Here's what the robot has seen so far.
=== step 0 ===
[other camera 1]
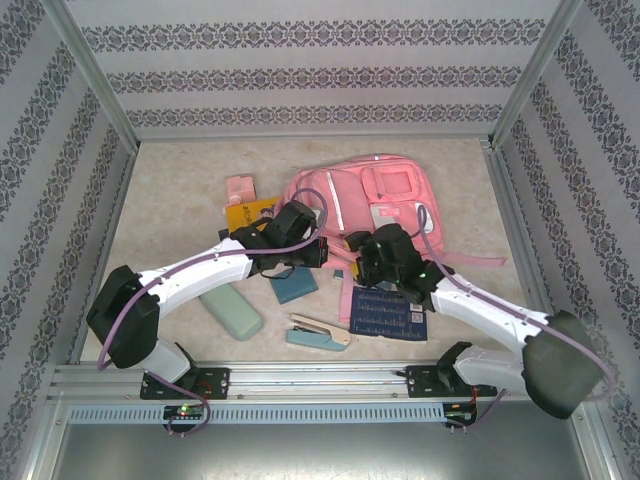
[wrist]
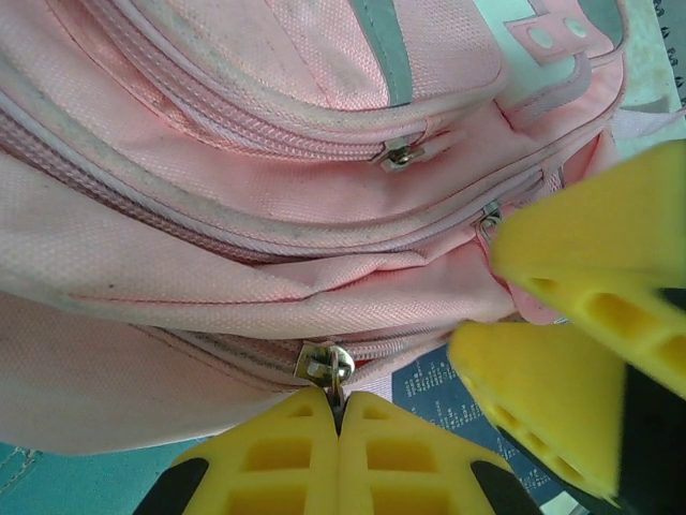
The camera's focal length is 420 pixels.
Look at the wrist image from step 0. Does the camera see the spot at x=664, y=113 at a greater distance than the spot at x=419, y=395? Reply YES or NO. YES.
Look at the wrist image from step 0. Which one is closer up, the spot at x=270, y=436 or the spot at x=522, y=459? The spot at x=270, y=436.
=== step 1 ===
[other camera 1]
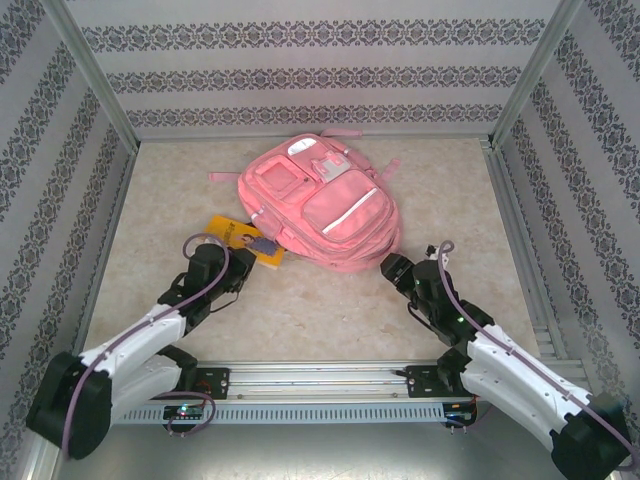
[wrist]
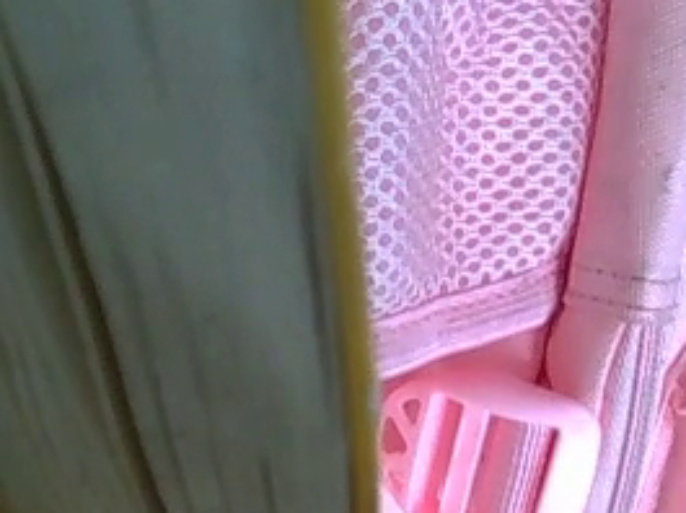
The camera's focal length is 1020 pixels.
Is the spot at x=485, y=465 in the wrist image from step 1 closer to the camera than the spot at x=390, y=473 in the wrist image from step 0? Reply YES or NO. NO.
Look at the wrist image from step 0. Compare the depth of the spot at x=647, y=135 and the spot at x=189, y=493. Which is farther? The spot at x=647, y=135.
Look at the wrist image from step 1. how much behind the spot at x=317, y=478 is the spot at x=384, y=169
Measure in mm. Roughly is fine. 94 mm.
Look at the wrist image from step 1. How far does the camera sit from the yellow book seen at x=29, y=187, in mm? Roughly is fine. 53 mm.
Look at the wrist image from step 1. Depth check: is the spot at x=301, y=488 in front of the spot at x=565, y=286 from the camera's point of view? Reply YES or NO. YES.
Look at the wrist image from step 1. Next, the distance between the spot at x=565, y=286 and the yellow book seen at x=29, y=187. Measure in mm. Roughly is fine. 144 mm.
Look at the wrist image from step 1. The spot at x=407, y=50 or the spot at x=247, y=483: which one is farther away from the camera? The spot at x=407, y=50.
